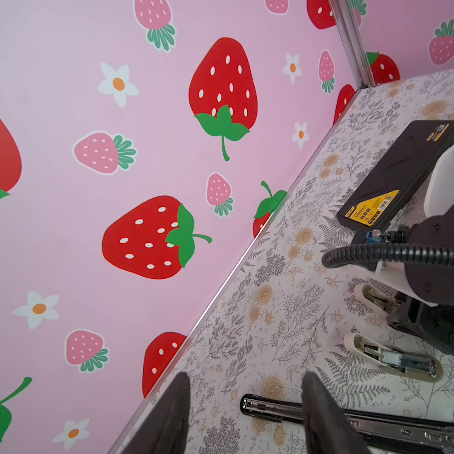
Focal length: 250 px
> Which direction, left or right, aligns the end effector with the yellow label at pixel (370, 208)?
Right
